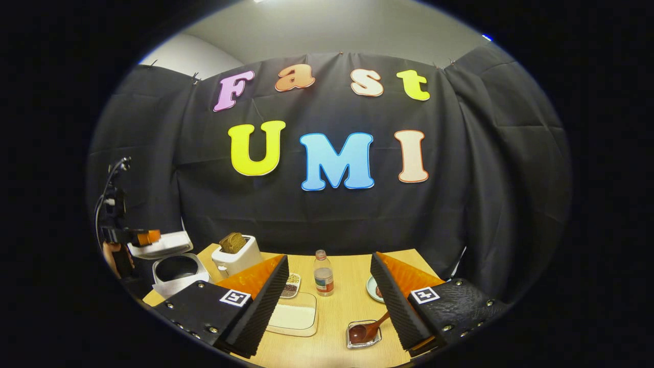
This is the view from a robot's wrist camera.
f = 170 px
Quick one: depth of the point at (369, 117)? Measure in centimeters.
Roughly 76.5 centimetres.

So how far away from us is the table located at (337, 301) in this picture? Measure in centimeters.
Roughly 42.6 centimetres.

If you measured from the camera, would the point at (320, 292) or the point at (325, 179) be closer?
The point at (320, 292).

